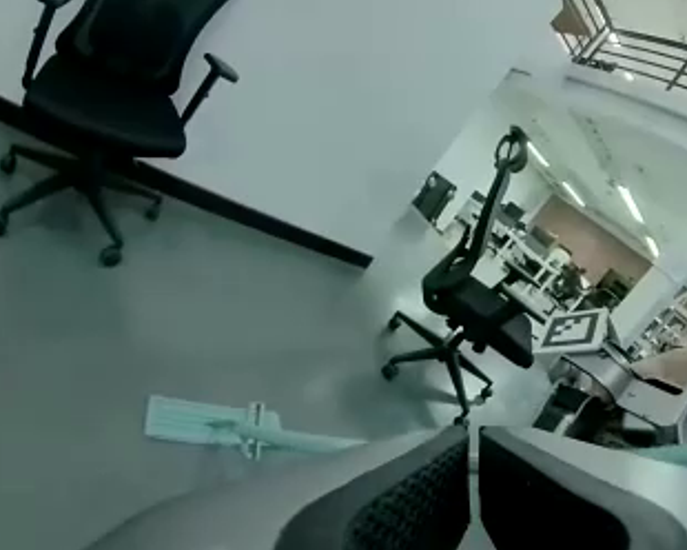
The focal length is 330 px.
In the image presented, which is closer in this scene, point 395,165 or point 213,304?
point 213,304

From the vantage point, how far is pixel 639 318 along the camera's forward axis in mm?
1857

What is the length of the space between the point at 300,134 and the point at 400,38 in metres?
0.657

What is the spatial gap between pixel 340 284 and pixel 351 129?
82.0 centimetres

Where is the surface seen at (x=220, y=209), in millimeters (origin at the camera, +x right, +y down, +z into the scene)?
(-634, -324, 1771)

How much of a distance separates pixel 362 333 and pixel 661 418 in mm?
1489

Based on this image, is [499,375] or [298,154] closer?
[298,154]

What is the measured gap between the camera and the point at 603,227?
4.129 metres

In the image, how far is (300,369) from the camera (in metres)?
1.243

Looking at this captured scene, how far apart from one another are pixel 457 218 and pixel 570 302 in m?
2.222

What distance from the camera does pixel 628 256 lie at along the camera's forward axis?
3736 mm

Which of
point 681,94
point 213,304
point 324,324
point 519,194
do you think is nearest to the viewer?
point 213,304

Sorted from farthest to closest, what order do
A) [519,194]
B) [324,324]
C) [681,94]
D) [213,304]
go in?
[519,194]
[681,94]
[324,324]
[213,304]

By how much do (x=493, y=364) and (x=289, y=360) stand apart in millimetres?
1446

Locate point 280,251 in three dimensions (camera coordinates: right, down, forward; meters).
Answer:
(-0.333, -0.121, 1.847)

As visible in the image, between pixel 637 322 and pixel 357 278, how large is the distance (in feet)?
6.988

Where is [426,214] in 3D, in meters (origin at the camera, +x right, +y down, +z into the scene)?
(1.142, -0.873, 4.623)

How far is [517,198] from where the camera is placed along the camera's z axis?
4.763 m

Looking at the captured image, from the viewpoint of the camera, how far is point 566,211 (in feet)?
15.475

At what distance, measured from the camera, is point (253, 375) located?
1116 mm

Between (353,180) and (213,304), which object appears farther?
(353,180)

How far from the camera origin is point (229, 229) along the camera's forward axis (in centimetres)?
174.9

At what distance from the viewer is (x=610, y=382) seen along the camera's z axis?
19.3cm
